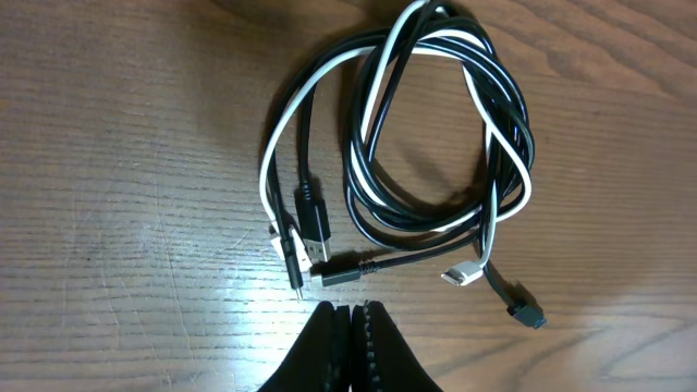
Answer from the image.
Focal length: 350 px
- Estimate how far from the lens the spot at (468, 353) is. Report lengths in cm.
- Roughly 25 cm.
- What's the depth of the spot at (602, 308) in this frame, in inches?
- Around 11 in.
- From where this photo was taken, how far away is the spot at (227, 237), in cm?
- Approximately 18 cm.
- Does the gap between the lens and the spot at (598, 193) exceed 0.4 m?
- No.
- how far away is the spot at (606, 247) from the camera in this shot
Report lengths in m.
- Roughly 0.26 m from the viewpoint.
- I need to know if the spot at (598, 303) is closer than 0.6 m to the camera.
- Yes.
